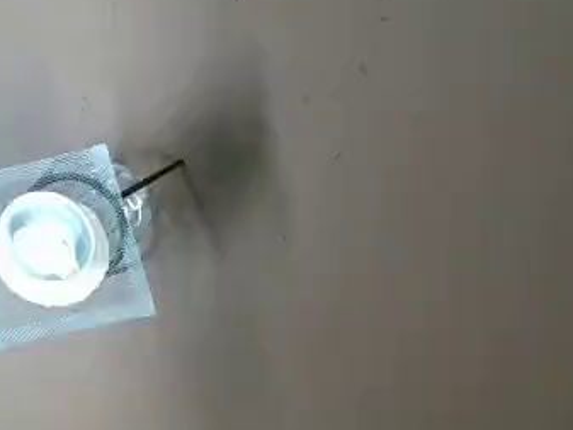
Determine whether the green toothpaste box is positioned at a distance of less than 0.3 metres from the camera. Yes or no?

I can't spot any green toothpaste box.

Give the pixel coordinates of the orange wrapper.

There isn't an orange wrapper in this view.

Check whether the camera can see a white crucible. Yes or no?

yes

